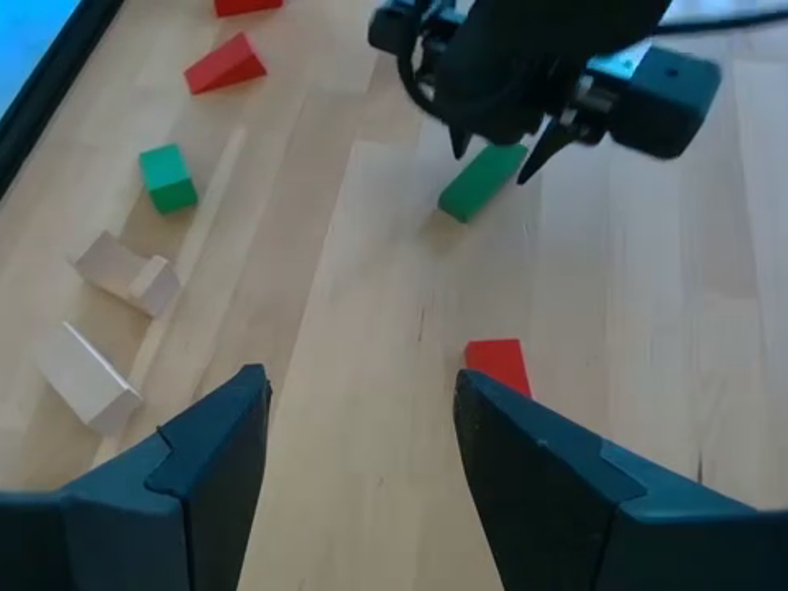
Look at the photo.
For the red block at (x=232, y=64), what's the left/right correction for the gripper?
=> Left by 7.9 centimetres
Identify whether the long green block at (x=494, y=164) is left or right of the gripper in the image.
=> Right
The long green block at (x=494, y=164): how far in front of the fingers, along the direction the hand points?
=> 29.5 centimetres
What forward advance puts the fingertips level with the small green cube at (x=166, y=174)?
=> 28.7 centimetres
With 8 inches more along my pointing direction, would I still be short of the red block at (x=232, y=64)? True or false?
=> True
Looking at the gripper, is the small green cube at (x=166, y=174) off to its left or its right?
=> Left
